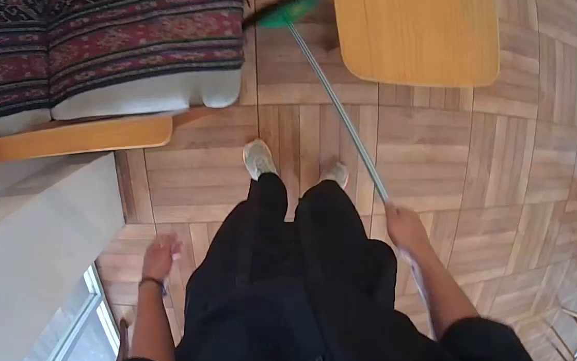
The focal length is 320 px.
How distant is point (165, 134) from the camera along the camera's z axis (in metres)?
0.65

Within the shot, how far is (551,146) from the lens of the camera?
1431 mm

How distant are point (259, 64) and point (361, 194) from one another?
2.236 feet

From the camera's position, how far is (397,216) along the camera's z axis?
0.56 m

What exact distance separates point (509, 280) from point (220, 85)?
7.039 feet

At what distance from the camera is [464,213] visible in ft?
4.95

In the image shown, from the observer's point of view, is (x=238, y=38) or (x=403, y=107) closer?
(x=238, y=38)

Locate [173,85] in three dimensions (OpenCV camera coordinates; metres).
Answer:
(-0.316, -0.266, 0.820)

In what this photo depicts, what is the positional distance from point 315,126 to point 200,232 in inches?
27.20

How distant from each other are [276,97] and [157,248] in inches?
33.78

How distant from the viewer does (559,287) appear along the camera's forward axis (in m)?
1.86

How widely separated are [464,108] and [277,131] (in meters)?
0.90

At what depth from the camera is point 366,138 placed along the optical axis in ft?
4.40

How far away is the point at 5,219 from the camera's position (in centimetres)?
67.1

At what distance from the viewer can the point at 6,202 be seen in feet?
2.17

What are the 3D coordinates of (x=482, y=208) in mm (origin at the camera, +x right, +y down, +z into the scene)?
(1061, 141, 1509)

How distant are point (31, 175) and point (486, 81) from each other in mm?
1468

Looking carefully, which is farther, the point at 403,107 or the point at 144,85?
the point at 403,107

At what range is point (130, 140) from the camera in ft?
2.12

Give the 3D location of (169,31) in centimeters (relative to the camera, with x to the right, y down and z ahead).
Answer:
(-31.9, -40.8, 75.9)
